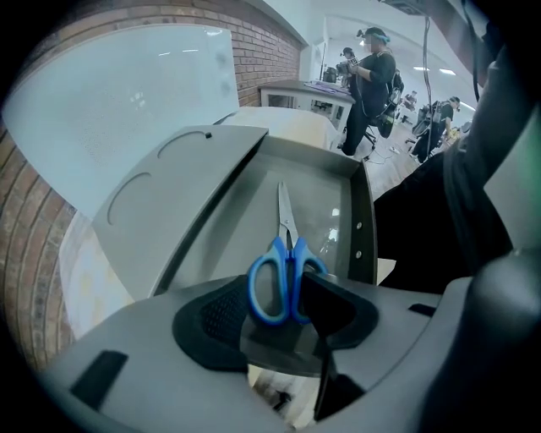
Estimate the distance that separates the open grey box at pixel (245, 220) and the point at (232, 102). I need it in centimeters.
39.2 centimeters
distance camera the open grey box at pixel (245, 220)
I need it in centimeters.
14.1 centimeters
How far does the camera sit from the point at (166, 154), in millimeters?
150 millimeters
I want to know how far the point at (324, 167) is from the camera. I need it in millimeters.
178 millimeters
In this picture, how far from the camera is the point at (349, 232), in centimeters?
13.3 centimeters
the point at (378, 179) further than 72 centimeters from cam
yes
